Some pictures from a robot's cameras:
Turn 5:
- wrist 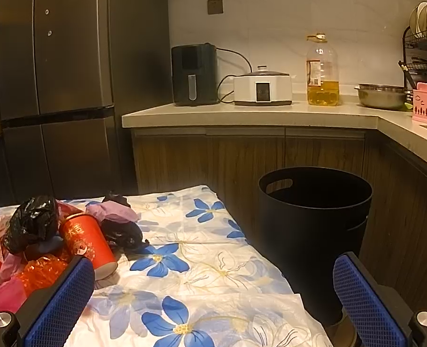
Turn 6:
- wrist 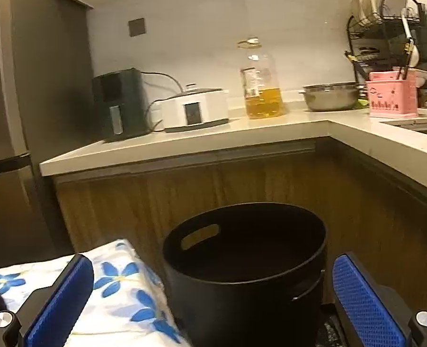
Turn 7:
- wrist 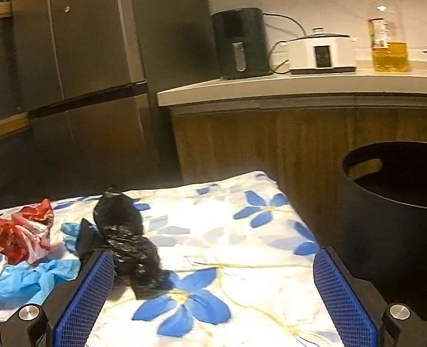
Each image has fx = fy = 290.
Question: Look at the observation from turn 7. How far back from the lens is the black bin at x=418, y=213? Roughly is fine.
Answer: Roughly 21cm.

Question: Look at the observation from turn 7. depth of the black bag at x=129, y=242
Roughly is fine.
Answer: Estimated at 28cm.

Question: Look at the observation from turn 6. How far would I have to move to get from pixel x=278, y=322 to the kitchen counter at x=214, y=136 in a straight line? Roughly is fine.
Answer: Straight line: 62cm.

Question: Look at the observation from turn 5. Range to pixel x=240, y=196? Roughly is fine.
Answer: 113cm from the camera.

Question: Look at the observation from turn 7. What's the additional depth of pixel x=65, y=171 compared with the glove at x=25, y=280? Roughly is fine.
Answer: Around 92cm, I think.

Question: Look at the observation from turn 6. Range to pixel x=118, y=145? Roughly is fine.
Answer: It's about 100cm away.

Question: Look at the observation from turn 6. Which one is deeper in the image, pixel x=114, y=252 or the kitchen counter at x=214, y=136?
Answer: It would be the kitchen counter at x=214, y=136.

